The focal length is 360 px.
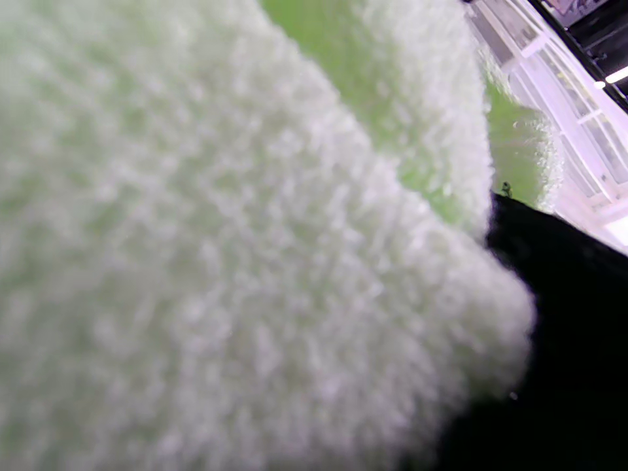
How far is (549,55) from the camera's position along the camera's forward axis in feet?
2.576

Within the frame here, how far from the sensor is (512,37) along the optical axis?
2.515 ft

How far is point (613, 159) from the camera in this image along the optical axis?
2.731 ft

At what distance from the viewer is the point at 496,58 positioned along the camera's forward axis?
2.471 ft

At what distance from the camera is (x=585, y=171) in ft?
2.666

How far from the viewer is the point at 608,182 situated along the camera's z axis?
83.1 centimetres

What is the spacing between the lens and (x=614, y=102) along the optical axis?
831 mm

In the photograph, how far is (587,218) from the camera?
2.571 feet

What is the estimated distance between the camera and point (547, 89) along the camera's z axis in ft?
2.572
